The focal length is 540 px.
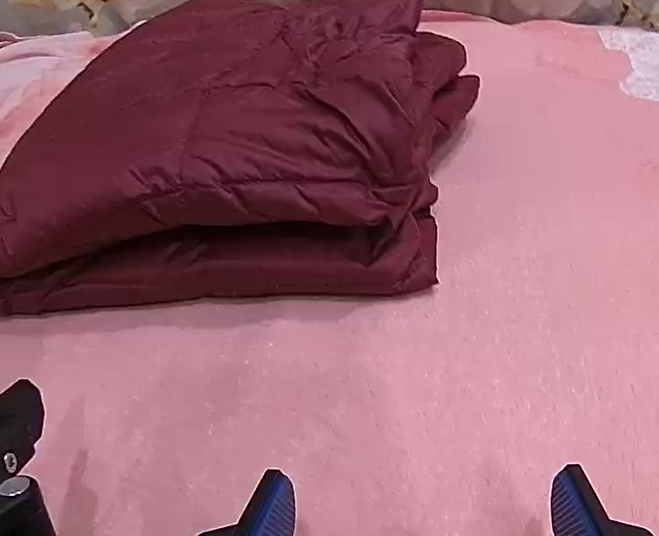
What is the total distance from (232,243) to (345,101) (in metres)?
0.073

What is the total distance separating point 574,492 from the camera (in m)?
0.095

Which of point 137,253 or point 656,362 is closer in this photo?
point 656,362

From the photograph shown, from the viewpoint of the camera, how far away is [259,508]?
0.102m

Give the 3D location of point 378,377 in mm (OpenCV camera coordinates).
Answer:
(16, 37, 183)

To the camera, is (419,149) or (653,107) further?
(653,107)

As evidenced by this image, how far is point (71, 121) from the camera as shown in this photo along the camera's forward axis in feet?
0.825

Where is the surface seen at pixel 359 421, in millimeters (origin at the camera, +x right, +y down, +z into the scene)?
(9, 49, 168)

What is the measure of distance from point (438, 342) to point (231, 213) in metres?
0.091

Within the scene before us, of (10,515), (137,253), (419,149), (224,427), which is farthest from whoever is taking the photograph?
(137,253)

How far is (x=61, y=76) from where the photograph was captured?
0.607m

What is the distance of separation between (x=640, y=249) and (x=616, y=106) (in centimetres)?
24.3

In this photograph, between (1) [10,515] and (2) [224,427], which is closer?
(1) [10,515]

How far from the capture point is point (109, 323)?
0.234 m

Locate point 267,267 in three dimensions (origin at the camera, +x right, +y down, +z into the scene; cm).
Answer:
(-2.5, -0.1, 21.8)

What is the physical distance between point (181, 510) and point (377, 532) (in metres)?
0.061

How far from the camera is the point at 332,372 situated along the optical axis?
188 mm

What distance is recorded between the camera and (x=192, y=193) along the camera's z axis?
200 millimetres

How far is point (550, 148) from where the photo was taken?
0.337 metres

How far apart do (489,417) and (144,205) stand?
0.150 metres

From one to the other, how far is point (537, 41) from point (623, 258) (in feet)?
1.423

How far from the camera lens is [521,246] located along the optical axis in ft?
0.786

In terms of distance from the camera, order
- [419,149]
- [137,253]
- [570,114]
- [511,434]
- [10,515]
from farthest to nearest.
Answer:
[570,114] → [137,253] → [419,149] → [511,434] → [10,515]
